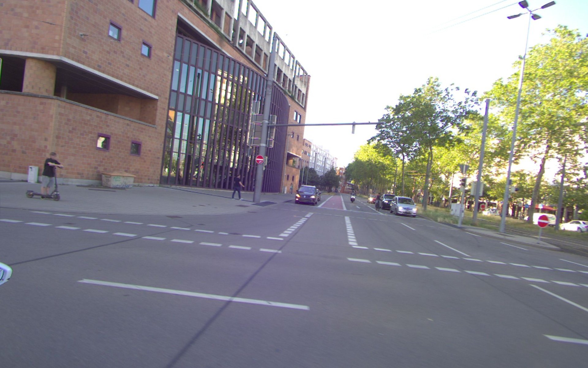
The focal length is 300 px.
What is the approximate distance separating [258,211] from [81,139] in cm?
1099

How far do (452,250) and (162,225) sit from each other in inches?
383

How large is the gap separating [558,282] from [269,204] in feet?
60.4

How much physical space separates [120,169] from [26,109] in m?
5.55

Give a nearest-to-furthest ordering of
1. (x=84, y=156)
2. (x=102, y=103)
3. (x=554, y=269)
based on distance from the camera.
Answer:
(x=554, y=269), (x=84, y=156), (x=102, y=103)

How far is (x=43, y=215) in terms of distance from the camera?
9.09m

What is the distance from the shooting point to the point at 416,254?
877 centimetres

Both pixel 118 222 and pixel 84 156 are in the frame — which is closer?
pixel 118 222

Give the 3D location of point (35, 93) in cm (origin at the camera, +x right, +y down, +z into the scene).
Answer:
(-1410, -516, 1643)

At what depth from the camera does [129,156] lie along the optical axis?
20606mm

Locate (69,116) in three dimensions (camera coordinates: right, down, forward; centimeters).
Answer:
(-1252, -406, 1671)

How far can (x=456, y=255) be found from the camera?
9514mm

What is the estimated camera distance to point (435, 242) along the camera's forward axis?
12201mm

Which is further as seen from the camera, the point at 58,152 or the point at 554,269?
the point at 58,152

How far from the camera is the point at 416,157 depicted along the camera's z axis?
4010cm

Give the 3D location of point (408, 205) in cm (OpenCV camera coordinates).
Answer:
(954, 103, 2551)

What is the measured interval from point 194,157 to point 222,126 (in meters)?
3.84

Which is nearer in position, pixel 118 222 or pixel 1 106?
pixel 118 222

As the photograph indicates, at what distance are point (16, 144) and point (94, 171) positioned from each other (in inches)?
146

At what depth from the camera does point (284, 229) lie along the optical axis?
36.7 ft

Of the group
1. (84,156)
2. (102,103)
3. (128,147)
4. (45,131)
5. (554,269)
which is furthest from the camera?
(102,103)

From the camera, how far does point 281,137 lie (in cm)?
3763

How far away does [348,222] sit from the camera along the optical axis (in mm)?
16199
